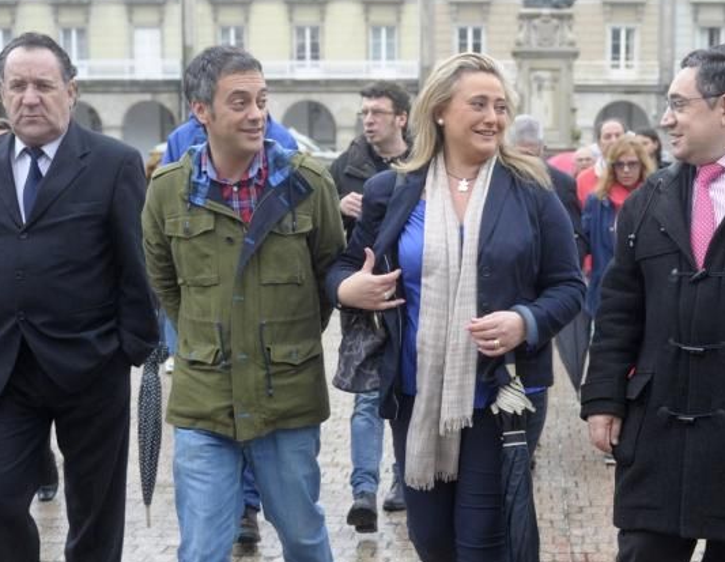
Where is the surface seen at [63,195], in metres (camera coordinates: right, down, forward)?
(-1.01, -0.29, 4.63)

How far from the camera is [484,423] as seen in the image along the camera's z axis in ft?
13.1

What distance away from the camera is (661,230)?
12.7ft

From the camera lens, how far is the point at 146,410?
5.12 meters

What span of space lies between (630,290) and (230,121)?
1.34 meters

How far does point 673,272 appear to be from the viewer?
3823 millimetres

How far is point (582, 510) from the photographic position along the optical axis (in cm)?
670

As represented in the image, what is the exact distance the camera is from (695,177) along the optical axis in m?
3.95

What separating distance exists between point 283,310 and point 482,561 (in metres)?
1.01

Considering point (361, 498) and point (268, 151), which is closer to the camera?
point (268, 151)

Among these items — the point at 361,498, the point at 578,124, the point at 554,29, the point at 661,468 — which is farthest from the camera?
the point at 578,124

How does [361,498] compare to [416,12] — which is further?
[416,12]

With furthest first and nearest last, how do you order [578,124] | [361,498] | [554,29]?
[578,124] → [554,29] → [361,498]

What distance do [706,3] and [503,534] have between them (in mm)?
47482

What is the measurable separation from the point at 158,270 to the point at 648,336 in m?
1.63

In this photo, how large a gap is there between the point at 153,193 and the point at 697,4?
47066 millimetres

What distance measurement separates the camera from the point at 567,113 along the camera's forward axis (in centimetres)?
2497

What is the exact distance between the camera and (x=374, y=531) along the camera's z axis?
635 centimetres

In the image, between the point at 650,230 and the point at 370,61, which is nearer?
the point at 650,230

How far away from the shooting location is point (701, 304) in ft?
12.3

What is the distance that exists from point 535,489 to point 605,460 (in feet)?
2.91

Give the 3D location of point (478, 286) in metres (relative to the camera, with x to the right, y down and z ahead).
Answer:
(0.34, 0.02, 3.97)

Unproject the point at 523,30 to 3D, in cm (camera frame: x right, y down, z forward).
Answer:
(301, -469, 2524)
